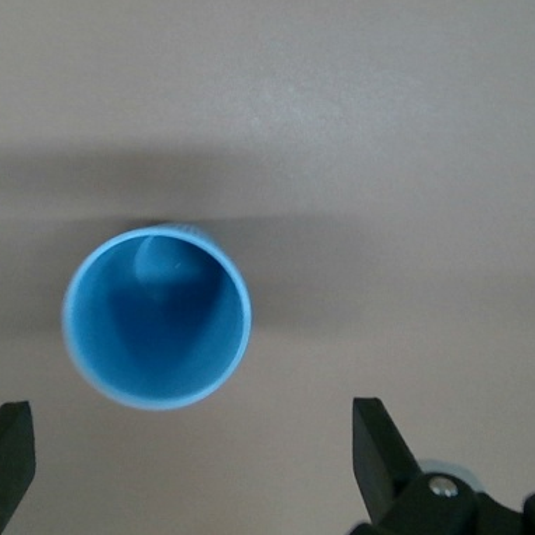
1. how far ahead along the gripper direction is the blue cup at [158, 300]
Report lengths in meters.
Approx. 0.169 meters
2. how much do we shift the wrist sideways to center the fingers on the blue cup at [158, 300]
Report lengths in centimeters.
3.1 centimeters to the left
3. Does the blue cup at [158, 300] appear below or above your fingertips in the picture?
Above
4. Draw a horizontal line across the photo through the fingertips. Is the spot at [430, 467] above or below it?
Below
